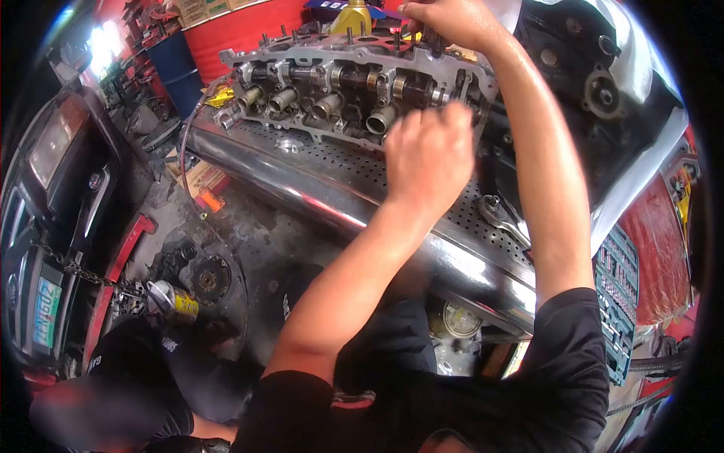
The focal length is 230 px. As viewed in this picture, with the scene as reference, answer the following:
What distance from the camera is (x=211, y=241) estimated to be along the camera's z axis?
3.305 ft

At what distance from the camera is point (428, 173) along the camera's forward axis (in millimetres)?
195

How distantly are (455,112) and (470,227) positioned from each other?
20.2 centimetres

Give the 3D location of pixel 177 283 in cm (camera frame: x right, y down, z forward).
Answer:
(-85.8, 24.2, 88.4)

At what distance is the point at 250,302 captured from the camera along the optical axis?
0.88m

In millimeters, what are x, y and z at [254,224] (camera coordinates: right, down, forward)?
(-462, -44, 1040)

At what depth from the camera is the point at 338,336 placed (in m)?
0.26

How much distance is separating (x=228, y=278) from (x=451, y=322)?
0.90 m

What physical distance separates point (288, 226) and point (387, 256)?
87.9 centimetres

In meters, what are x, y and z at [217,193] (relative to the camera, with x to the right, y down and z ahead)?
(-0.739, -0.221, 1.110)

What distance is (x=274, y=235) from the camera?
40.57 inches

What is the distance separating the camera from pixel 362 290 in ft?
0.80

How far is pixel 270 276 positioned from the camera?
0.93m

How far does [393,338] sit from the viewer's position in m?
0.54

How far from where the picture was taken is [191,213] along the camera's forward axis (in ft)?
3.60

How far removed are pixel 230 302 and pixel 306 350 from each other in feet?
2.58
